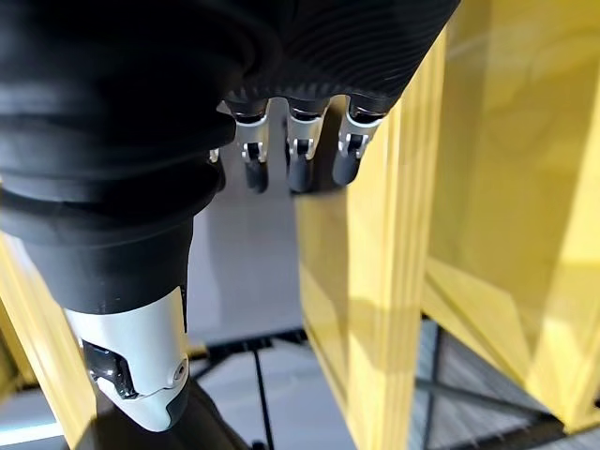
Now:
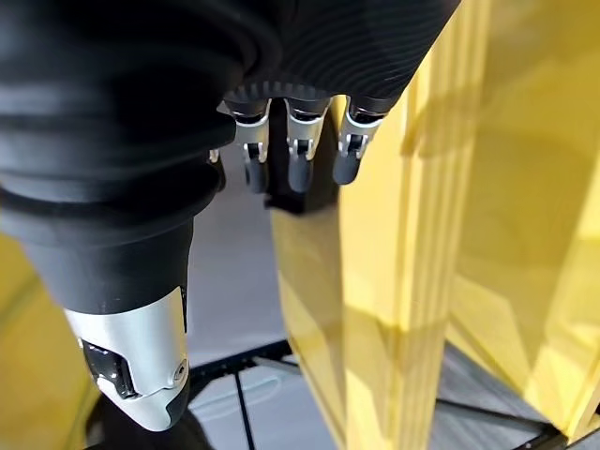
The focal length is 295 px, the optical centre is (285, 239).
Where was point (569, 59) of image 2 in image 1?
[557, 76]
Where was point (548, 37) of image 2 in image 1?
[540, 57]
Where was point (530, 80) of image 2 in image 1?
[525, 94]
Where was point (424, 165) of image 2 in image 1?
[399, 170]
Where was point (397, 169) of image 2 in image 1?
[382, 171]
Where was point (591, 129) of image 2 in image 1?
[576, 138]
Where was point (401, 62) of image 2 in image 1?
on the gripper
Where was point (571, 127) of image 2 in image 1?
[560, 136]
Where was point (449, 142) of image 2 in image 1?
[418, 152]
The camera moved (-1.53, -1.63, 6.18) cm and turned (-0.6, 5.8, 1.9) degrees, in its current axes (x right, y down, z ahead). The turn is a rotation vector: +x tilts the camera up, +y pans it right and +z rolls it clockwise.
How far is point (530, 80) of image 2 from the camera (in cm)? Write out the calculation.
Same point in image 1: (525, 94)
Lens distortion: small
Without the rotation = (525, 94) rotated by (0.6, -5.8, -1.9) degrees = (476, 94)
Shift in x = 476 - 530 = -54 px
Pixels from centre = 476 - 285 = 191 px
Depth = (focal length · move right - pixels from centre · move ahead) / shift = (295 · (-1.53) - 191 · 6.18) / (-54) = (-451.35 - 1180.38) / (-54) = -1631.73 / (-54) = 30.2 cm
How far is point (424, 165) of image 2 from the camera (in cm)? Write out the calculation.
Same point in image 1: (399, 170)
Lens distortion: small
Without the rotation = (399, 170) rotated by (0.6, -5.8, -1.9) degrees = (364, 166)
Shift in x = 364 - 424 = -60 px
Pixels from centre = 364 - 285 = 79 px
Depth = (focal length · move right - pixels from centre · move ahead) / shift = (295 · (-1.53) - 79 · 6.18) / (-60) = (-451.35 - 488.22) / (-60) = -939.57 / (-60) = 15.7 cm
